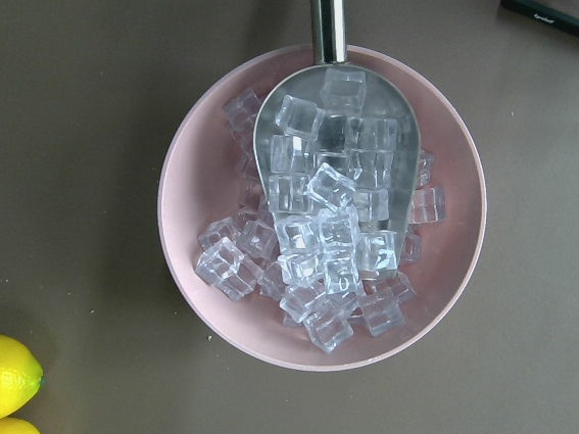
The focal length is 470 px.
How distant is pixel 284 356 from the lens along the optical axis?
30.4 centimetres

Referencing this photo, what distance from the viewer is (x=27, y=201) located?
0.385 m

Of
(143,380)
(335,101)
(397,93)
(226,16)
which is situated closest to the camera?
(397,93)

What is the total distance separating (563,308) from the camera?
0.397 meters

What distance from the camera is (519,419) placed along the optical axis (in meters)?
0.405

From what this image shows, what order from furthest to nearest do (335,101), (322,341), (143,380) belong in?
(143,380) → (322,341) → (335,101)

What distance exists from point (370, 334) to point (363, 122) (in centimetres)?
14.1

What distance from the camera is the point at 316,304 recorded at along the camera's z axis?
0.315 metres

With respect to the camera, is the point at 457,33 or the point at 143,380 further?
the point at 143,380

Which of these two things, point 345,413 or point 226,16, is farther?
point 345,413

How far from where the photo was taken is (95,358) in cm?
39.8

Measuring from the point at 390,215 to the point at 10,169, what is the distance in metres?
0.303

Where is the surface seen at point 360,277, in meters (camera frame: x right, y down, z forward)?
(0.046, 0.039, 0.304)

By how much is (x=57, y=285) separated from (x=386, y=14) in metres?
0.344

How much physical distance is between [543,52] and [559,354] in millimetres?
253

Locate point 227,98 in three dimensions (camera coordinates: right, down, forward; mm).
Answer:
(-40, -76, 304)

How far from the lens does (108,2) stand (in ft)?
1.221

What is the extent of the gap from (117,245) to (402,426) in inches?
11.31

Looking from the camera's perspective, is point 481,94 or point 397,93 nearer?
point 397,93

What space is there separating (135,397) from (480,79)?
1.277 feet

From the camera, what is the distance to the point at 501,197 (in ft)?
1.270

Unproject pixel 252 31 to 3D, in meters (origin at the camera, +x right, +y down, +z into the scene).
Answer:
(-0.029, -0.146, 0.374)

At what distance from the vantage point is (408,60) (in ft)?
1.238
